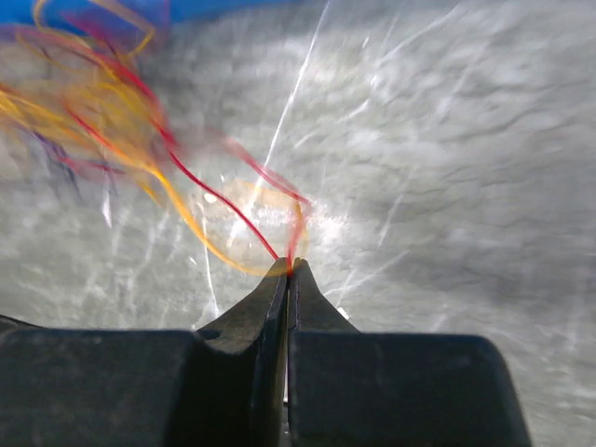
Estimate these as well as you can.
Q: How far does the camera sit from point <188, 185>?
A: approximately 230 millimetres
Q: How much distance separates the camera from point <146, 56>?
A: approximately 219 millimetres
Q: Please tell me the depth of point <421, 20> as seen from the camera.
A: approximately 169 millimetres
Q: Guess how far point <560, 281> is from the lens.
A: approximately 175 millimetres
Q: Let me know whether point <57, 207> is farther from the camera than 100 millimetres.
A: yes
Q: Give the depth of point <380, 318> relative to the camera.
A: approximately 209 millimetres
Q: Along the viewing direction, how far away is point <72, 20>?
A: approximately 211 millimetres
